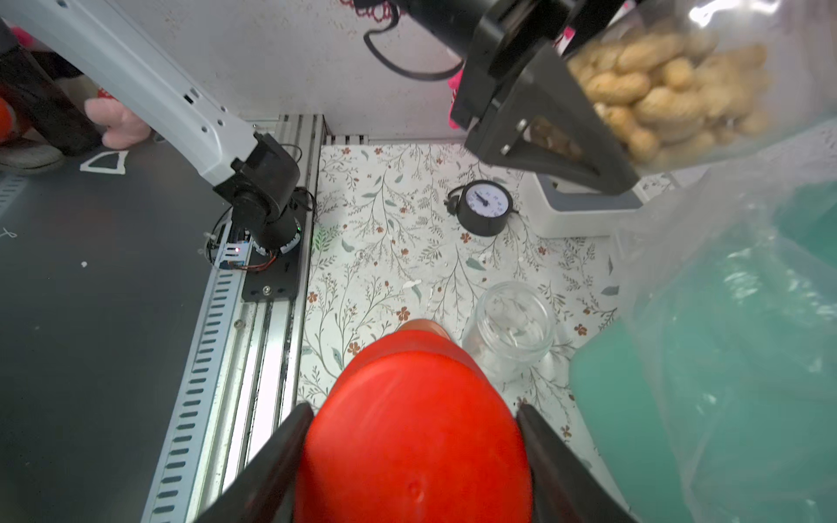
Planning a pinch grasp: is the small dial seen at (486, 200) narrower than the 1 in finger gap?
no
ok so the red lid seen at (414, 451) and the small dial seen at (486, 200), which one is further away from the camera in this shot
As for the red lid seen at (414, 451) and the small dial seen at (486, 200), the farther away is the small dial.
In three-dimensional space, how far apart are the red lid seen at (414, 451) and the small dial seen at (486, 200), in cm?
The red lid seen at (414, 451) and the small dial seen at (486, 200) are 45.0 cm apart.
